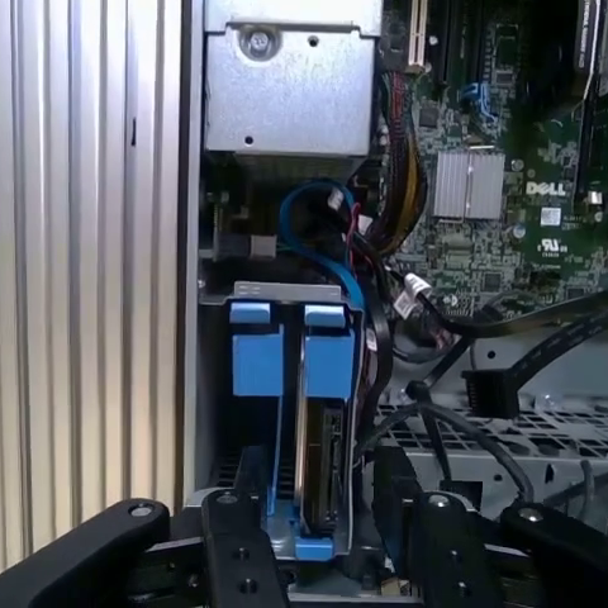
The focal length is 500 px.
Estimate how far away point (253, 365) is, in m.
0.208
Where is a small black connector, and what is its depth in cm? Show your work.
Position in the image: (492, 389)
Endpoints: (468, 394), (517, 394)
Size in pixels = 517 - 468 = 49 px
Real size ≈ 1.4 cm
Depth = focal length * real size / size in pixels = 500 * 1.4 / 49 = 14.3 cm
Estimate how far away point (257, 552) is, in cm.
8.9
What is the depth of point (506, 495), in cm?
27.6
